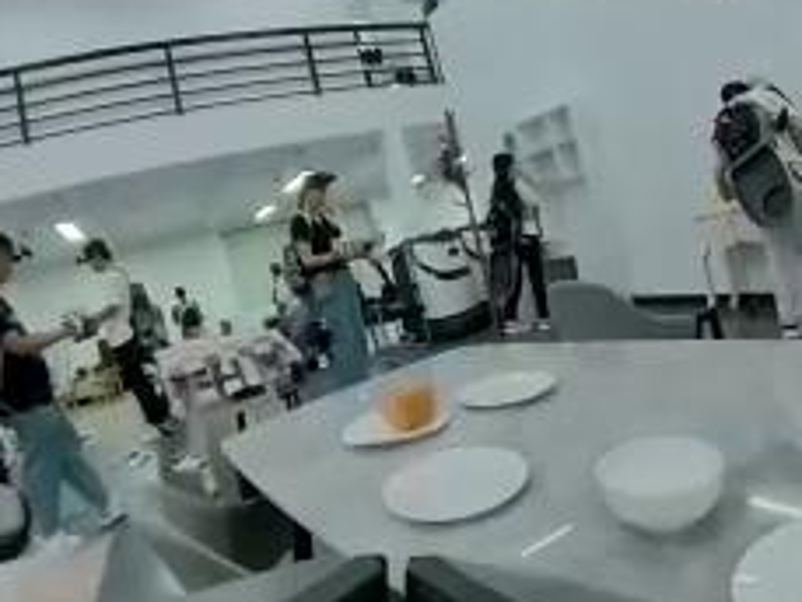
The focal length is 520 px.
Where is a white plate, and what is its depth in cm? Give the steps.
Pixel: (453, 484)
Endpoints: (383, 500), (531, 470)
Span in pixels = sqrt((531 - 383)^2 + (500 - 470)^2) = 151 px
Physical span ≈ 15.4 cm
Distance from the camera = focal length * physical span / span in pixels = 520 * 15.4 / 151 = 53.0 cm
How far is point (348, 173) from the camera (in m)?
5.868
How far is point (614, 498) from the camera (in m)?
0.368
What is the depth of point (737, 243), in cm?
307.9
